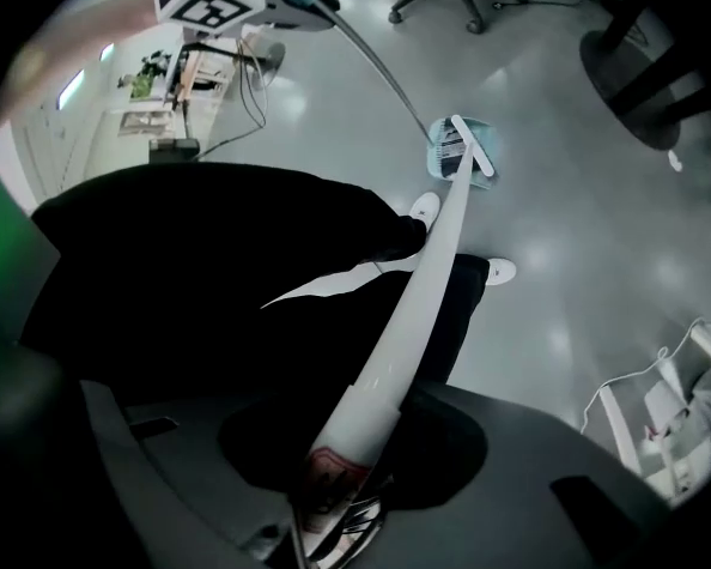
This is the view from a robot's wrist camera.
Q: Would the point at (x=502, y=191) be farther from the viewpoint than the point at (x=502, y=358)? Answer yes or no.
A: no
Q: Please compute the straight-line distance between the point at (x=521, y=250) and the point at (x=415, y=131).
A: approx 65.7 cm
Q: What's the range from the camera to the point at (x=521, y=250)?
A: The depth is 56.2 cm.
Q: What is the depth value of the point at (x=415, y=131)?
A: 61.4 cm.
